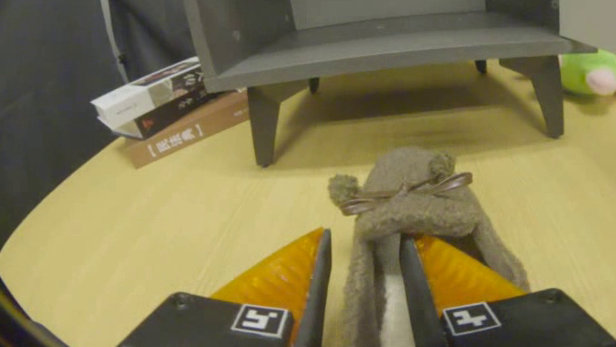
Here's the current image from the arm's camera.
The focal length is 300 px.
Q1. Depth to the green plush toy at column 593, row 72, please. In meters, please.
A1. 0.229 meters

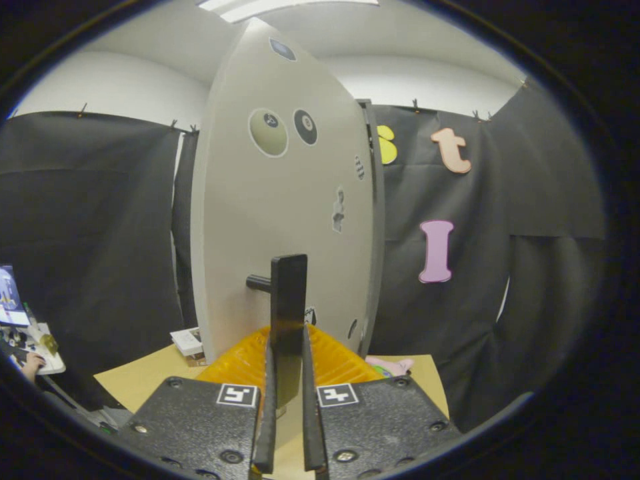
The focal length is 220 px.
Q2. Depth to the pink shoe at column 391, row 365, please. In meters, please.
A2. 0.600 meters

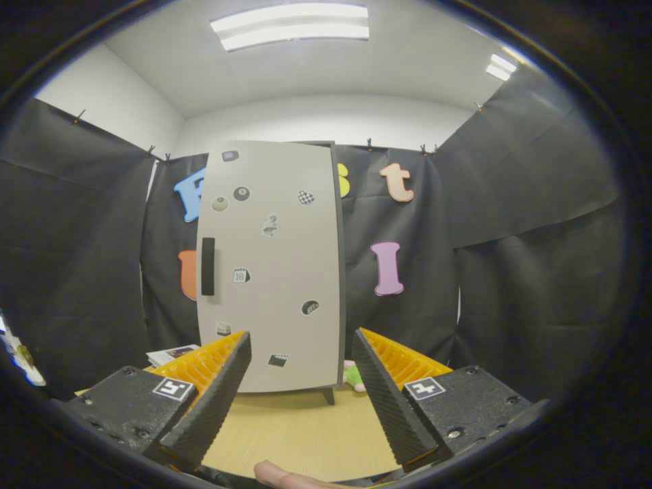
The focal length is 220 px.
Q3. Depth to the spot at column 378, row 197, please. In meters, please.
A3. 1.140 meters

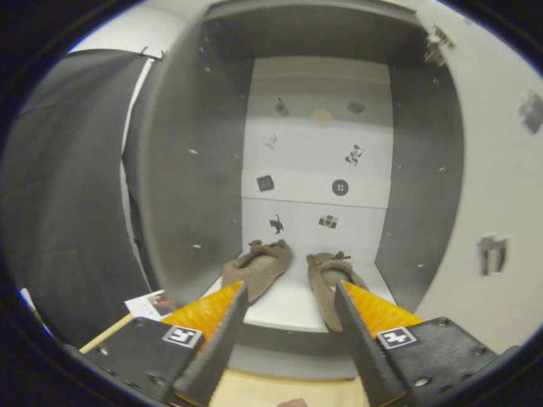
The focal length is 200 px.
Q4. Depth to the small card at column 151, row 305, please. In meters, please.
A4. 0.459 meters

